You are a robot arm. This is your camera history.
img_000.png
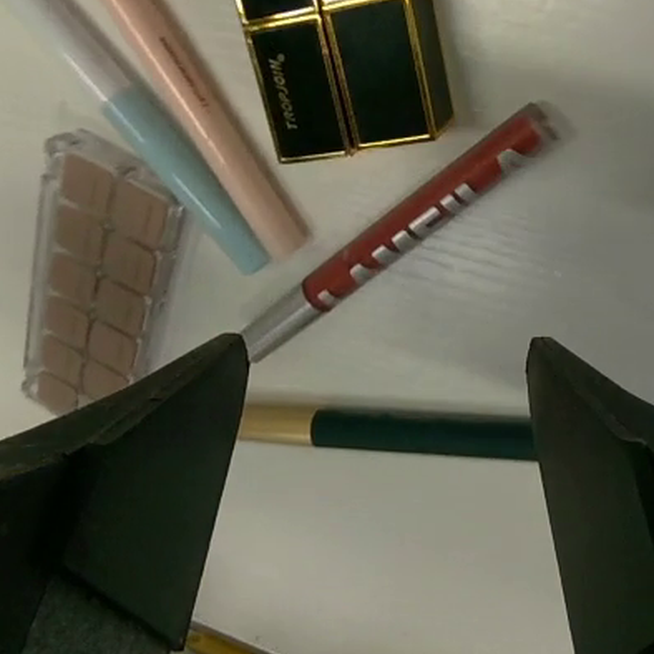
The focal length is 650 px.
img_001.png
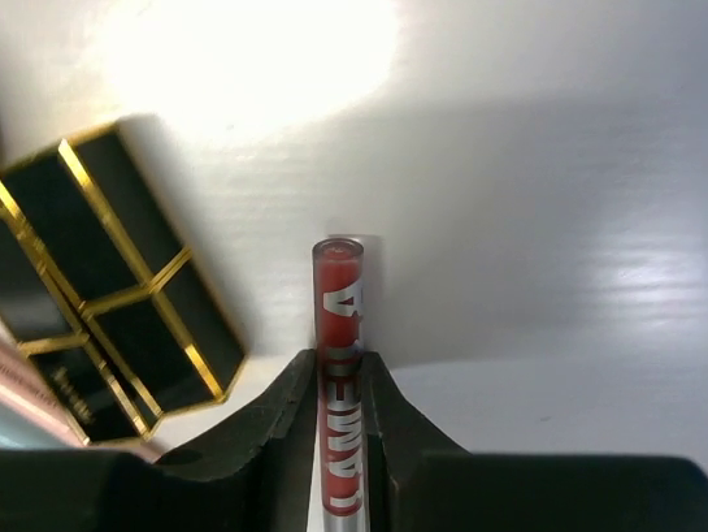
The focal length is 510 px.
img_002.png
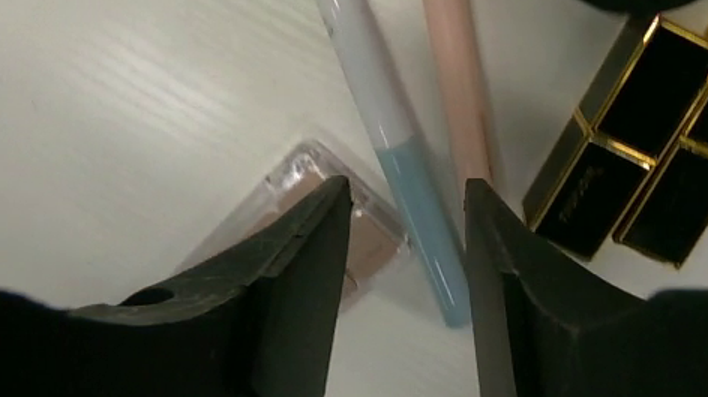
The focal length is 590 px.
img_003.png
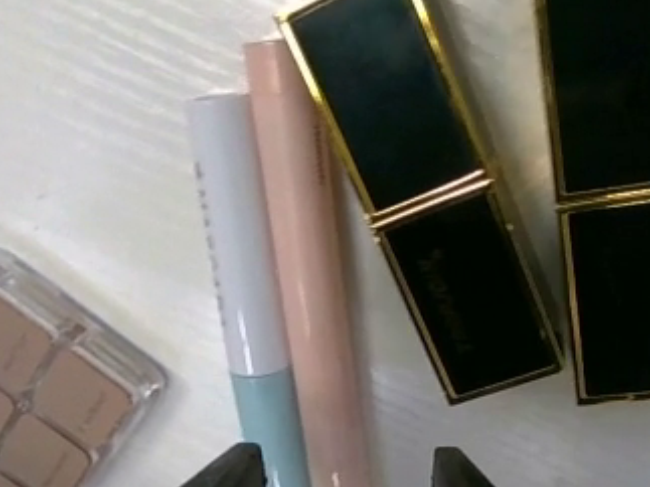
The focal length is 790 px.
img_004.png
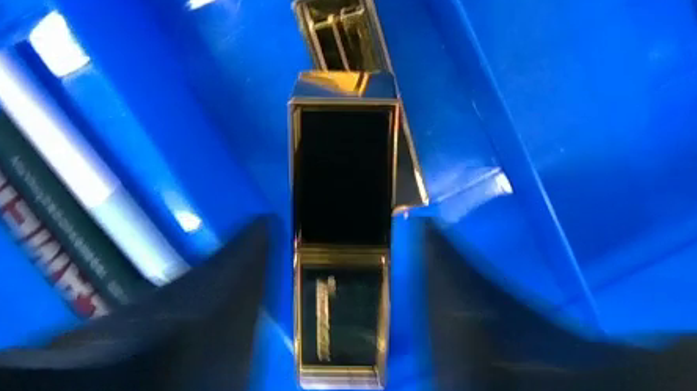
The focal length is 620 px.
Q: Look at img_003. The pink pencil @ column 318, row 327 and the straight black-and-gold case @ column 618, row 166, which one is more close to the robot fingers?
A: the pink pencil
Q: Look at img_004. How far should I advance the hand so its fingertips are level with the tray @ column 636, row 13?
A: about 8.6 centimetres
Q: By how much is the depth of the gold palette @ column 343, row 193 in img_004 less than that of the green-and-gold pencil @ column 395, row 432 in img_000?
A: 9.2 centimetres
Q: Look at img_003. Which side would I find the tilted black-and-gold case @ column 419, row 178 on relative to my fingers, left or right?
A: right
